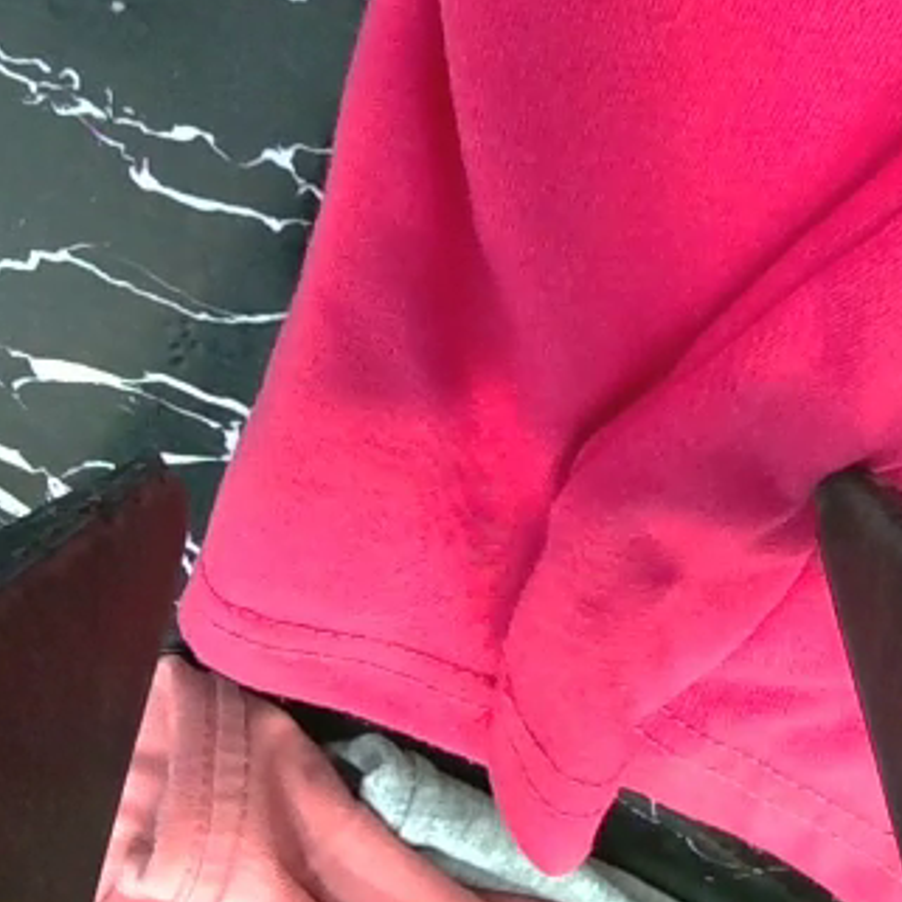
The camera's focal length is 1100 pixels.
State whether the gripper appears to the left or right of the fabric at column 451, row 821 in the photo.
Right.
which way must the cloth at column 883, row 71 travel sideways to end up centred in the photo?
Left.
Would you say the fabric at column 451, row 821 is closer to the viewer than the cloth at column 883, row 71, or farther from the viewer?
Farther.
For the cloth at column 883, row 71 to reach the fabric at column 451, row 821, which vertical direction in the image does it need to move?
Down.
